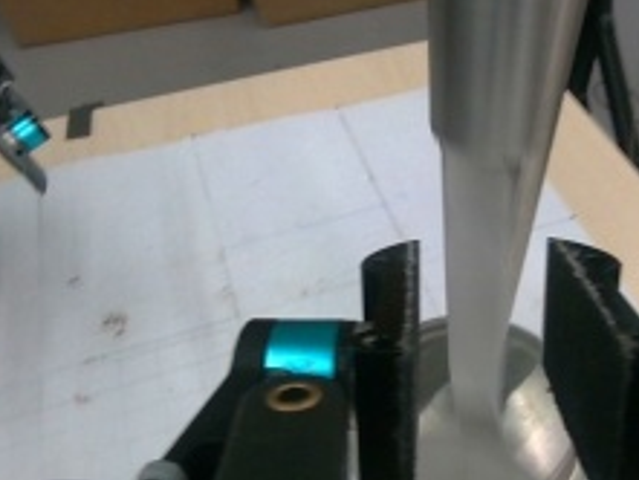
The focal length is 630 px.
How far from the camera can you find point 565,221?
46.0cm

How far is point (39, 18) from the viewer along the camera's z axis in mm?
1852

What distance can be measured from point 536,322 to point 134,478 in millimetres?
262

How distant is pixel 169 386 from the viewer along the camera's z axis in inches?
15.95

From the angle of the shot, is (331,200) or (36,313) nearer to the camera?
(36,313)

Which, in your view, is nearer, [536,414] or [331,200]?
[536,414]

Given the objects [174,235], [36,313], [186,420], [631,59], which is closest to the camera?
[186,420]

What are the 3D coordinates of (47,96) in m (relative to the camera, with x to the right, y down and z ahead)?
(-0.691, -0.368, 1.775)

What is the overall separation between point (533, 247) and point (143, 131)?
36.5cm

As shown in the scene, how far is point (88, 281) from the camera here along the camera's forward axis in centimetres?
47.0

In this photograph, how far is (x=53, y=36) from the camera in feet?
6.216

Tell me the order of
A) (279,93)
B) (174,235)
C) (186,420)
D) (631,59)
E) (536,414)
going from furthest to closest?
(631,59)
(279,93)
(174,235)
(186,420)
(536,414)

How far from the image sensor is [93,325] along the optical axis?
44.3cm

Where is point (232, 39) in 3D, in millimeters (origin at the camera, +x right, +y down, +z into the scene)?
(-238, -574, 1890)

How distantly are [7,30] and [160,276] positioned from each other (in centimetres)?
180.3

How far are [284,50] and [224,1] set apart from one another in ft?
0.898

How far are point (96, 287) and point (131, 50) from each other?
1.571 meters

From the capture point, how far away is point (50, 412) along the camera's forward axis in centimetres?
40.3

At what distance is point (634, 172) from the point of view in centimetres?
51.3

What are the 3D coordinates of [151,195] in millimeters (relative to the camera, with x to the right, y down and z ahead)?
(-129, -35, 524)

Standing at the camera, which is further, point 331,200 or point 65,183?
point 65,183

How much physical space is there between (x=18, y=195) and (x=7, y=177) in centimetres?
2.7

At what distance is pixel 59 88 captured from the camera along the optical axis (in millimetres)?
1796
